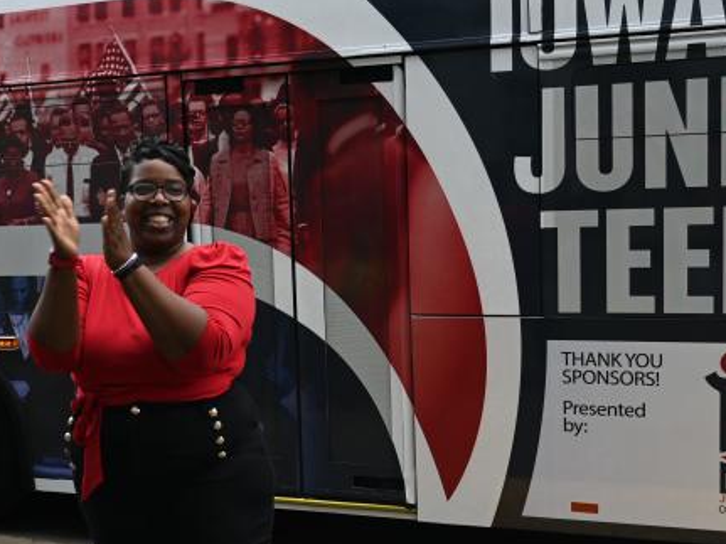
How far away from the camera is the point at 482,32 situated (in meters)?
5.41

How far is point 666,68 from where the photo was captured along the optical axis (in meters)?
5.18

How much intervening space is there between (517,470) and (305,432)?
102cm

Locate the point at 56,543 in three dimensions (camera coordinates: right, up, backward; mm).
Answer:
(-1637, -1452, -6242)

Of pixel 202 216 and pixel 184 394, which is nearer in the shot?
pixel 184 394

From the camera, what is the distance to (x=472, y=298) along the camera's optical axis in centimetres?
546

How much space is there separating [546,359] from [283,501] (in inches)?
57.0

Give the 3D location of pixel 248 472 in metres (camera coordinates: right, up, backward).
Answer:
(-0.28, -0.49, -2.93)

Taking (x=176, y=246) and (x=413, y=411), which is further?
(x=413, y=411)

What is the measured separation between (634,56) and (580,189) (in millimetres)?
598

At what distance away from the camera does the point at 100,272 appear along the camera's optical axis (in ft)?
9.79

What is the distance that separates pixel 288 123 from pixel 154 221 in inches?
112

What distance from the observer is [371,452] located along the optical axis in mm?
5672

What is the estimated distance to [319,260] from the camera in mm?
5683

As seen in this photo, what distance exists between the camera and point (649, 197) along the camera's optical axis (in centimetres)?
520

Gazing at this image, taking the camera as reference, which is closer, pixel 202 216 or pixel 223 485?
pixel 223 485

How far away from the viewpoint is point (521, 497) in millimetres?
5464

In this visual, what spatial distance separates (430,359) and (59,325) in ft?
9.81

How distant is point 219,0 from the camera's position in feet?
19.0

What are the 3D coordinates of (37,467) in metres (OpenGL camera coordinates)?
(-1.76, -1.06, -6.31)

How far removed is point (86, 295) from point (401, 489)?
9.94ft
